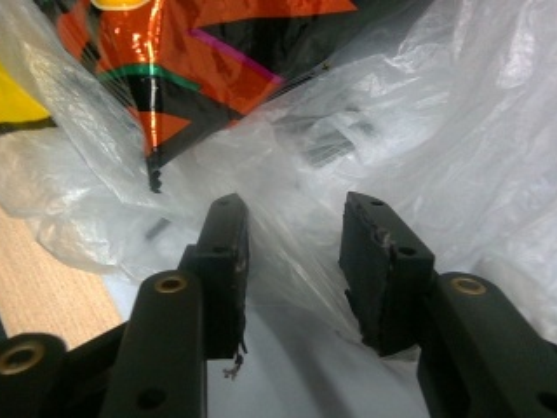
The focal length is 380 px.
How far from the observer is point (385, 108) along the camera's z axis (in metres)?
0.133

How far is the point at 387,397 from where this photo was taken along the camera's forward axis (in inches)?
4.80

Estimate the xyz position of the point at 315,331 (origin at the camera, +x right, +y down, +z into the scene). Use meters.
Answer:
(0.011, 0.036, 0.111)

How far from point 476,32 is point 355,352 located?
128mm

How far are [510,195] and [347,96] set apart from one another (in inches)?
2.43

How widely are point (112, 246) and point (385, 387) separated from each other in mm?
95

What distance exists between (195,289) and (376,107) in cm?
9.6

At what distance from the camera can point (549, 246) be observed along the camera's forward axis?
118 millimetres

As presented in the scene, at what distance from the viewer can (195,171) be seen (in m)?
0.115

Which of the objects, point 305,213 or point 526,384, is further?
point 305,213

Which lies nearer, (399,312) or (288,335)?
(399,312)

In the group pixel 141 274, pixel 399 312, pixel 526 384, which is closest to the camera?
pixel 526 384

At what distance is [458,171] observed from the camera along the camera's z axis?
0.407 ft

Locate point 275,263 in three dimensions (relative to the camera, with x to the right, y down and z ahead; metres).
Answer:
(-0.001, 0.016, 0.109)

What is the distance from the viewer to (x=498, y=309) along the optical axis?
6.4 centimetres

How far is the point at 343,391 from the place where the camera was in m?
0.125

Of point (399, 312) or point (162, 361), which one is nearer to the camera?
point (162, 361)

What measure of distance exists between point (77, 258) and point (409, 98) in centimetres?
12.2

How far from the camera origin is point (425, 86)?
0.139 metres

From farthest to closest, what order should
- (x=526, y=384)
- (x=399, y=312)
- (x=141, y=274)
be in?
1. (x=141, y=274)
2. (x=399, y=312)
3. (x=526, y=384)

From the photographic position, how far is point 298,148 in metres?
0.126

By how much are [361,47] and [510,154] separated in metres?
0.062

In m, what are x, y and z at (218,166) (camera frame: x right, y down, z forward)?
(-0.019, -0.013, 0.118)
